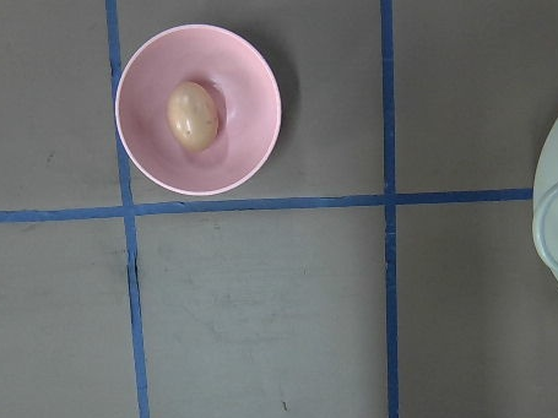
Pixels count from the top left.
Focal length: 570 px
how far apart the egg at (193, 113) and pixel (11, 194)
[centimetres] 19.7 cm
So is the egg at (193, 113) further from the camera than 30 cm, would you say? yes
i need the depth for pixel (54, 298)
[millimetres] 540 mm
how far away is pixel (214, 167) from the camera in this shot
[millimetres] 499 mm
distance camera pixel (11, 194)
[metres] 0.533 m
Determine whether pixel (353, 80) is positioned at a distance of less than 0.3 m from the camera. no
